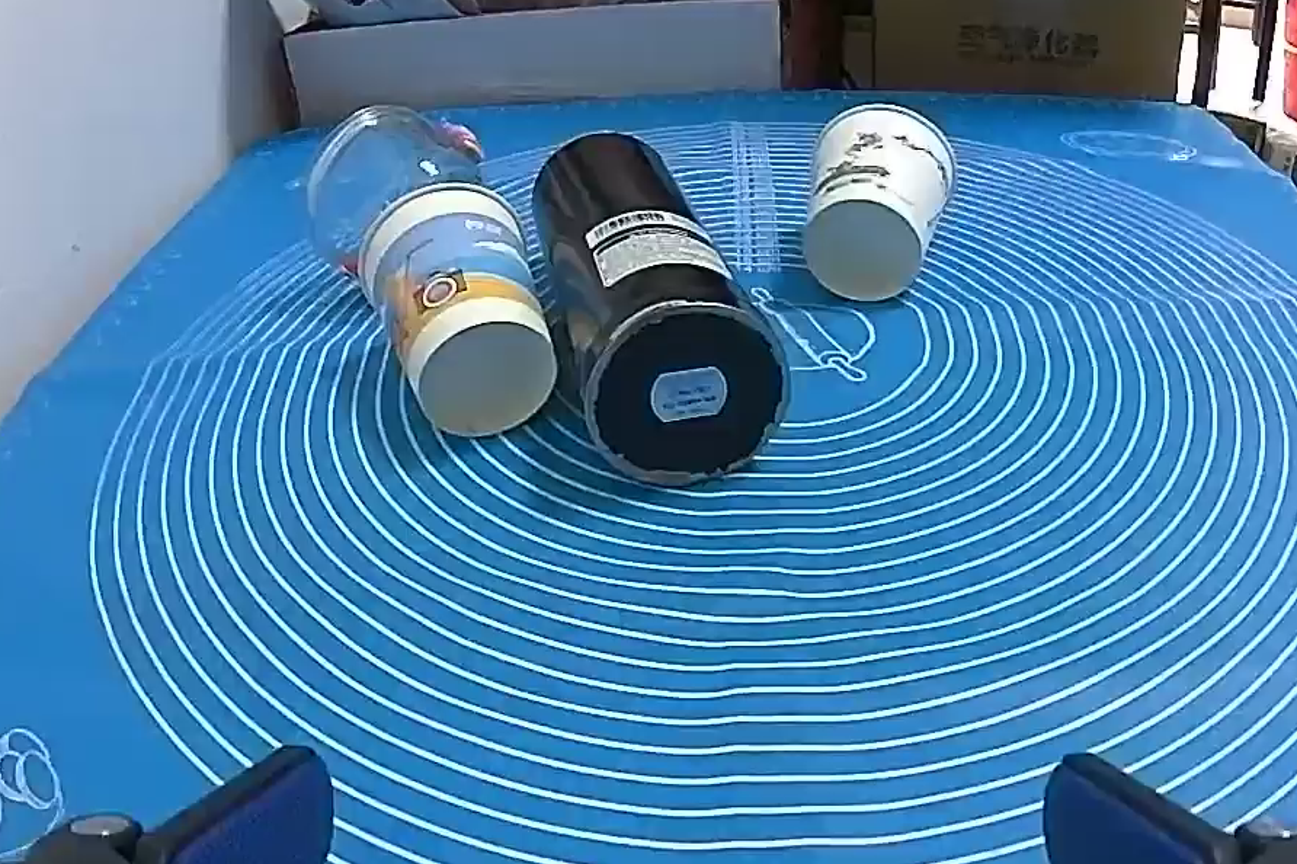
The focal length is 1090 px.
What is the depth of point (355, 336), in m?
0.465
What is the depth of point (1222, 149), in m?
0.634
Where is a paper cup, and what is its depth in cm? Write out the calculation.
Location: (876, 205)
Endpoints: (811, 191), (939, 217)
Size in pixels = sqrt((939 - 811)^2 + (217 - 191)^2) = 131 px
Real size ≈ 5.7 cm
Distance = focal length * real size / size in pixels = 1090 * 5.7 / 131 = 47.4 cm
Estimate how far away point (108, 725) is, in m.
0.288
